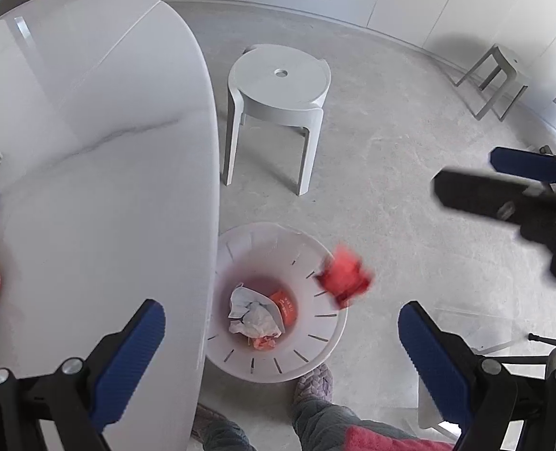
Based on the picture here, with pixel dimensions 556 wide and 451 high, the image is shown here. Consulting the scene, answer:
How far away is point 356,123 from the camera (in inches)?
48.83

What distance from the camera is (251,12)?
1505 millimetres

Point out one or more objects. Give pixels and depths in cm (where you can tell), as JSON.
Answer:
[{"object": "white slatted bin", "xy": [325, 341], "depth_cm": 44.8}, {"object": "white stool", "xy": [277, 93], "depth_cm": 69.9}, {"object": "white table", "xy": [95, 107], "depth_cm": 26.2}, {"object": "blurred red wrapper", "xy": [344, 279]}, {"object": "orange wrapper", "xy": [284, 303], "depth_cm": 64.4}]

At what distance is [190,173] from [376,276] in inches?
35.53

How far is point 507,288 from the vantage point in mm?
1056

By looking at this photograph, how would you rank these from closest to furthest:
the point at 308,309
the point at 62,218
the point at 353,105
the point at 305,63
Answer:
the point at 62,218, the point at 308,309, the point at 305,63, the point at 353,105

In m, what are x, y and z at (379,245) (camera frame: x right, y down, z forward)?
(0.378, 0.074, 1.049)

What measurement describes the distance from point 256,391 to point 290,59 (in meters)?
1.020

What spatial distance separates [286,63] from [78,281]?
76.9 centimetres

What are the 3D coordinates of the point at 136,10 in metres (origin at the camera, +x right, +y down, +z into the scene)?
(-0.227, -0.344, 0.336)

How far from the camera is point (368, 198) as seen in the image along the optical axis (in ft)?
3.648

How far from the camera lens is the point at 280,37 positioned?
4.671 feet

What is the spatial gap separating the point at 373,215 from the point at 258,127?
58.6 cm

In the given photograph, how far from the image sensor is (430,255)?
41.68 inches

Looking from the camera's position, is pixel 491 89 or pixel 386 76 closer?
pixel 386 76

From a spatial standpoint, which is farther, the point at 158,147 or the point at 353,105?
the point at 353,105

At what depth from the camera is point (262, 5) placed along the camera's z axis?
150.6cm

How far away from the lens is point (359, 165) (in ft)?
3.809
